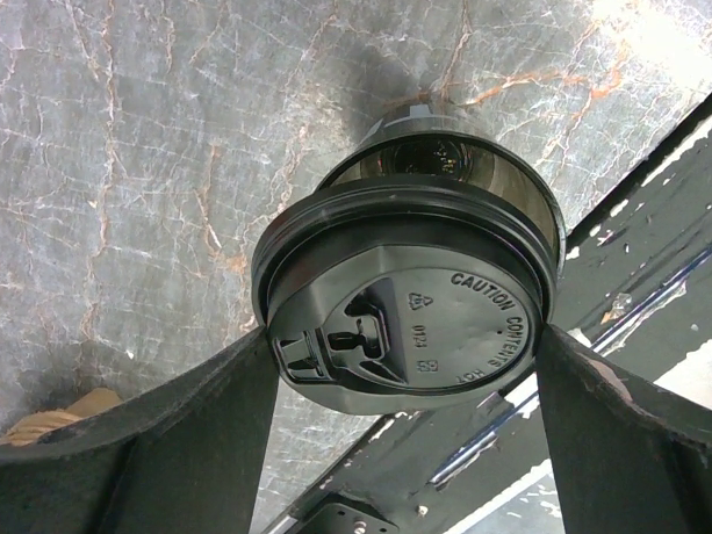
<question>How far does point <362, 29> sit from point <596, 30>? In inches, please. Write numbers in words.</question>
<answer>Four inches</answer>
<question>I need to know: is point <692, 40> over 20 inches from the camera?</question>
<answer>Nope</answer>
<question>If I drew a straight line from point <692, 40> to point <365, 461>, how long would it be? In inches, please. Write numbers in words.</question>
<answer>Thirteen inches</answer>
<question>In three-dimensional space, how far apart are point <411, 296> and point <615, 107>? In inches, please. Write numbers in words.</question>
<answer>Six inches</answer>
